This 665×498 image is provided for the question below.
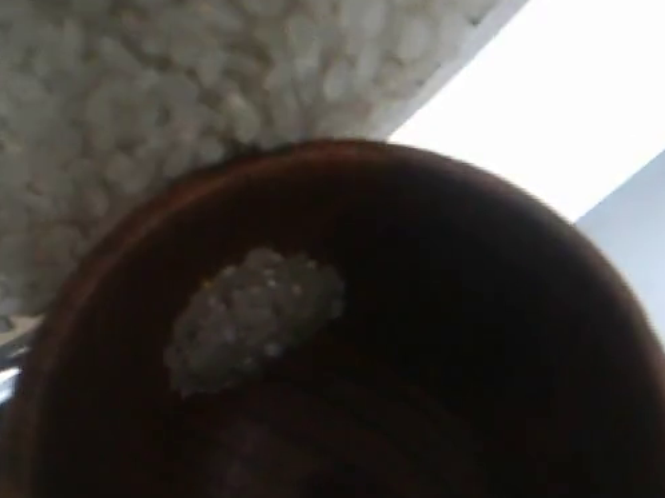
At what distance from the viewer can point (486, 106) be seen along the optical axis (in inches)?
7.96

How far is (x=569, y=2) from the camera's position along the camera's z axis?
0.170m

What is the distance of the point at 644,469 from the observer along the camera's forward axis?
0.246 ft

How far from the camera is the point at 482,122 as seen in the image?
0.212 meters

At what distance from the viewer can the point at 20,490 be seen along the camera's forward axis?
0.216 feet

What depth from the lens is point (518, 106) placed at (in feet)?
0.707

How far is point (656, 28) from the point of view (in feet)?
0.719

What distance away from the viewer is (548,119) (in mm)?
242

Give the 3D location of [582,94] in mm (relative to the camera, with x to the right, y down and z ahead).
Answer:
(90, -56, 238)

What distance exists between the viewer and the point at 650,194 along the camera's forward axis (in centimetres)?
44.9

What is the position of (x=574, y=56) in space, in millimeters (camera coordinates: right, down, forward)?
(75, -60, 204)
